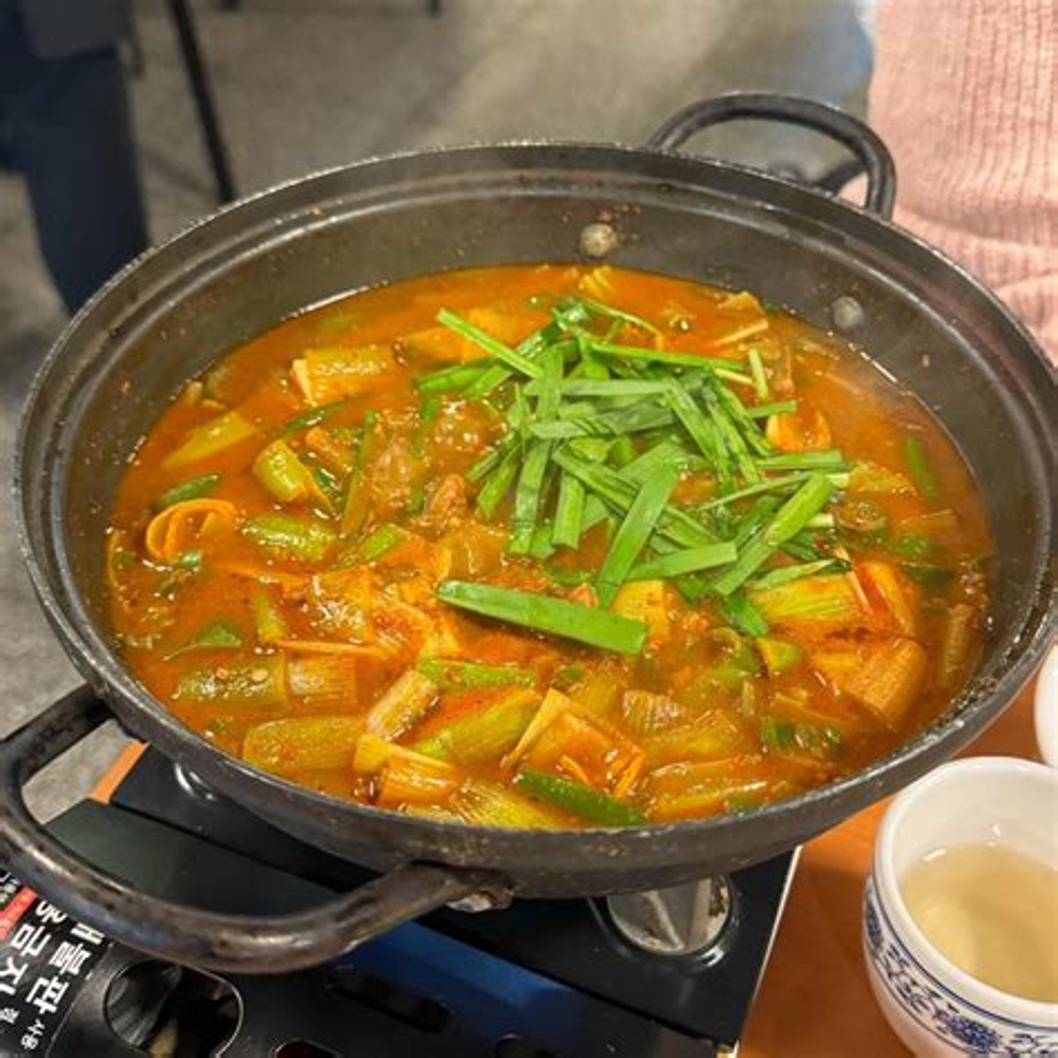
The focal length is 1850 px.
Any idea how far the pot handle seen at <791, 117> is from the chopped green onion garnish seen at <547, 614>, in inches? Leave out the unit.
8.3
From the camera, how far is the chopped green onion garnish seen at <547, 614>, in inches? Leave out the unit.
21.7
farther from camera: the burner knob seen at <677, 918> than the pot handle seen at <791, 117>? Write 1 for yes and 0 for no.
0
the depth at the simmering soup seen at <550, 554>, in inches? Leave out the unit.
22.9
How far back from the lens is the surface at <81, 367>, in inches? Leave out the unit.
22.1
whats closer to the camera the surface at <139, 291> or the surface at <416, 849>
surface at <416, 849>
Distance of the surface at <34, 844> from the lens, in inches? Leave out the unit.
17.4
